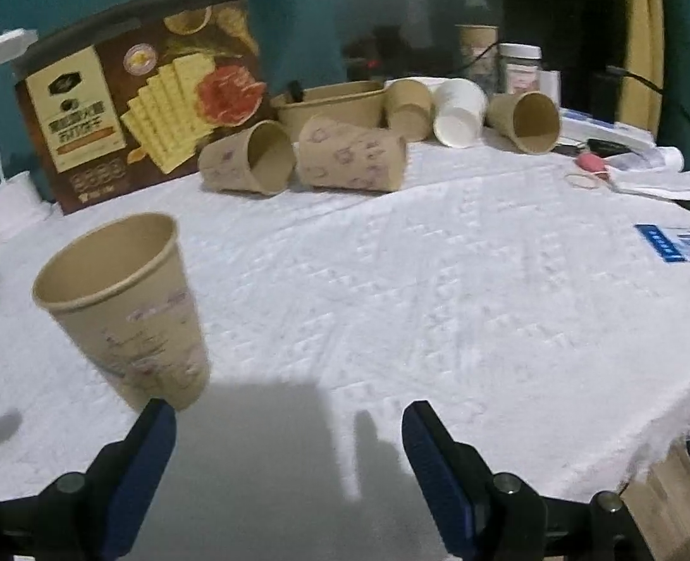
Let me know the depth of the surface at [34, 405].
(A) 0.177 meters
(B) 0.082 meters
(C) 0.018 meters
(D) 0.038 meters
A
Which is closer to the camera if you compare the surface at [364, 389] and the surface at [406, 287]?
(A) the surface at [364, 389]
(B) the surface at [406, 287]
A
Estimate the distance between the camera and the surface at [283, 57].
(A) 0.783 meters
(B) 0.511 meters
(C) 0.333 meters
B
How far into the scene is the surface at [460, 0], counting from the camera?
(A) 0.413 meters
(B) 0.208 meters
(C) 1.623 meters
(D) 0.819 meters
D
Does the surface at [613, 344] fall at a range of less than 0.41 meters from the camera?
(A) No
(B) Yes
B
How far is the surface at [519, 239] from me, looking through this camera?
(A) 0.265 meters
(B) 0.427 meters
A
